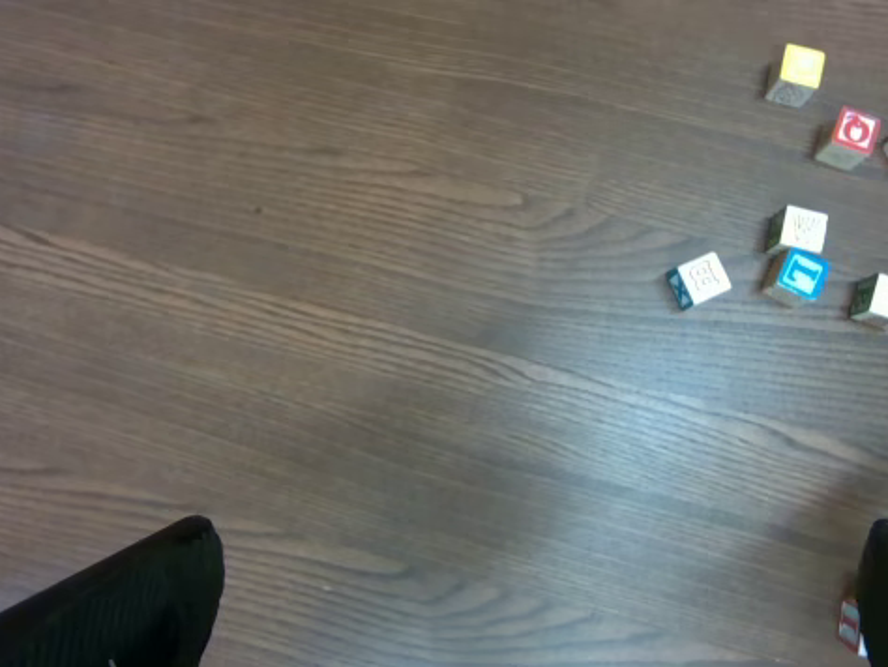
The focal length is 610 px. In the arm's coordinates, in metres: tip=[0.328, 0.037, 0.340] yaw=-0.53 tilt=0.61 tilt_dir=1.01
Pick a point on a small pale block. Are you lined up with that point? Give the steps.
Small pale block: at (697, 280)
Going straight down, the gripper lands at: (516, 459)
Gap right in the image ≈ 0.125 m
Gap up in the image ≈ 0.127 m
Image right, in the arm's axes = (cos(yaw), sin(yaw)) = (cos(-0.53), sin(-0.53)) = (0.863, -0.506)
Image up, in the arm's axes = (-sin(yaw), cos(yaw)) = (0.506, 0.863)
Move = gap right * image right + gap up * image up = 0.125 * (0.863, -0.506) + 0.127 * (0.506, 0.863) = (0.172, 0.046) m
Target = tip + move = (0.328, 0.037) + (0.172, 0.046) = (0.500, 0.083) m
Length of the move = sqrt(0.172^2 + 0.046^2) = 0.178 m
Lined up (within 0.02 m)? 0.178 >= 0.02, so no
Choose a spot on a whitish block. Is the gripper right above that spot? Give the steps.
Whitish block: at (800, 223)
Going straight down, the gripper lands at: (516, 459)
Gap right in the image ≈ 0.200 m
Gap up in the image ≈ 0.168 m
Image right, in the arm's axes = (cos(yaw), sin(yaw)) = (cos(-0.53), sin(-0.53)) = (0.863, -0.506)
Image up, in the arm's axes = (-sin(yaw), cos(yaw)) = (0.506, 0.863)
Move = gap right * image right + gap up * image up = 0.200 * (0.863, -0.506) + 0.168 * (0.506, 0.863) = (0.258, 0.044) m
Target = tip + move = (0.328, 0.037) + (0.258, 0.044) = (0.586, 0.081) m
Length of the move = sqrt(0.258^2 + 0.044^2) = 0.262 m
Lined up (within 0.02 m)? 0.262 >= 0.02, so no
